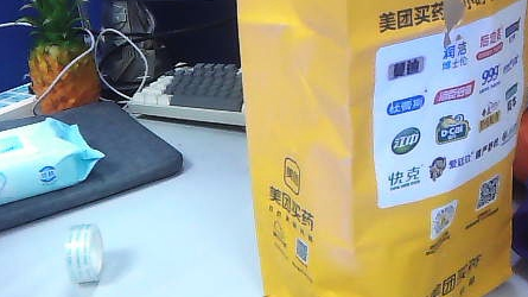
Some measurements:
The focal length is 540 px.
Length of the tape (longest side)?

About 46 mm.

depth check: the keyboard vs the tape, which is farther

The more distant is the keyboard.

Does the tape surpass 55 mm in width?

Nope

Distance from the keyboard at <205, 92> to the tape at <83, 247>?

About 379 mm, straight-line.

